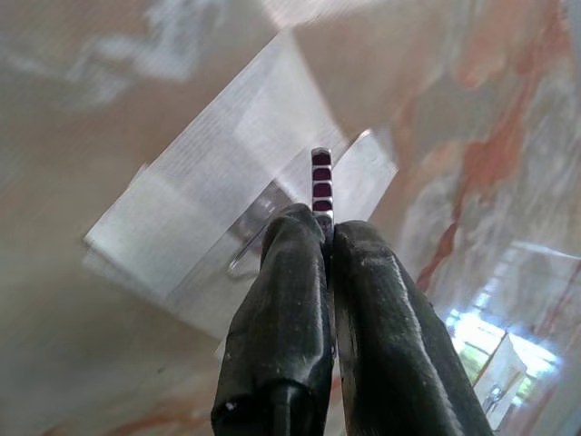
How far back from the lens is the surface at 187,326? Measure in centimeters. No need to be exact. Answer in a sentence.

The camera sees the surface at 187,326 at a depth of 13 cm.

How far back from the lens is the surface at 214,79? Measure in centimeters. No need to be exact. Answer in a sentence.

The camera sees the surface at 214,79 at a depth of 11 cm.

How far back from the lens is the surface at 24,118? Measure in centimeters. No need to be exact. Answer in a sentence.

The camera sees the surface at 24,118 at a depth of 8 cm.

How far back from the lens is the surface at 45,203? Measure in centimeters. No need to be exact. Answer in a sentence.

The camera sees the surface at 45,203 at a depth of 9 cm.

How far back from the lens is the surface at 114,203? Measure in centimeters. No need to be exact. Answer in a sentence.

The camera sees the surface at 114,203 at a depth of 10 cm.

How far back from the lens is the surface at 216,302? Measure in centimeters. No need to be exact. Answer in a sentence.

The camera sees the surface at 216,302 at a depth of 13 cm.

